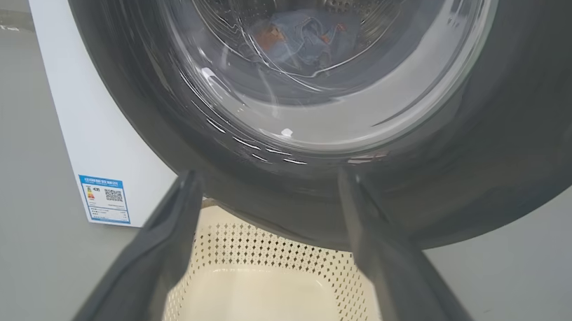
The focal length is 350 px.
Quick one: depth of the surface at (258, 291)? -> Approx. 22.5 in
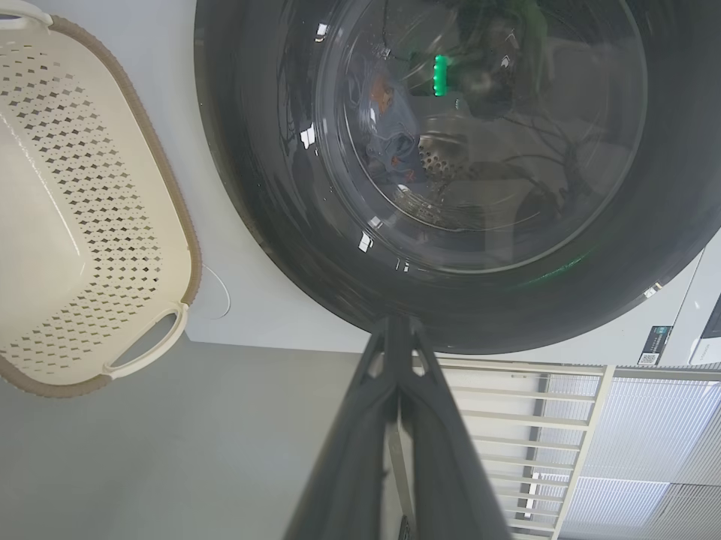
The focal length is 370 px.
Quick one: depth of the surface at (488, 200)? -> Approx. 14.2 in
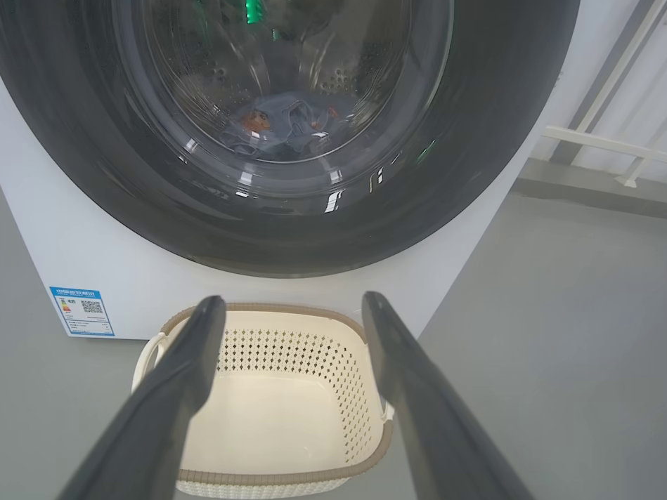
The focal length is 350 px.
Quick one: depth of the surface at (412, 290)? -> Approx. 20.5 in
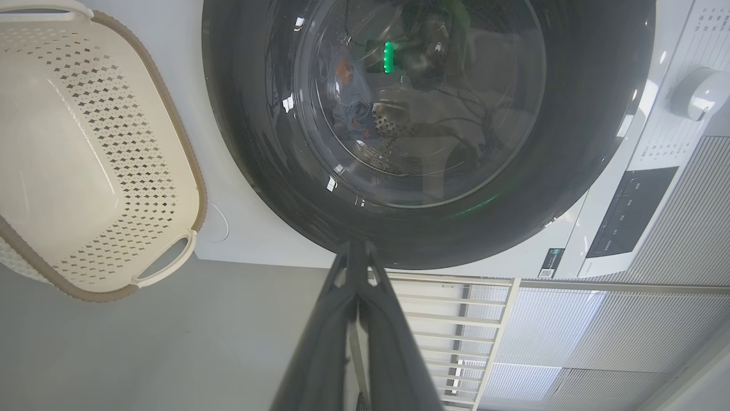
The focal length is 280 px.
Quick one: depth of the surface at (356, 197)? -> Approx. 15.6 in
